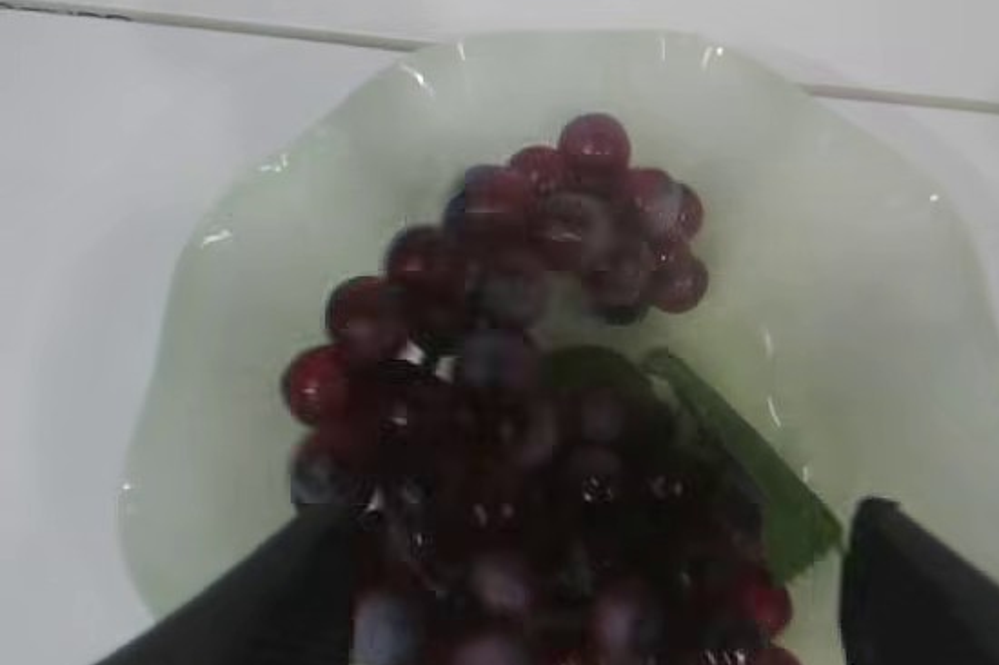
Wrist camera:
gripper advance to level with the pale green wavy plate seen at <907, 284>	16.8 centimetres
the pale green wavy plate seen at <907, 284> lateral displacement	9.9 centimetres right
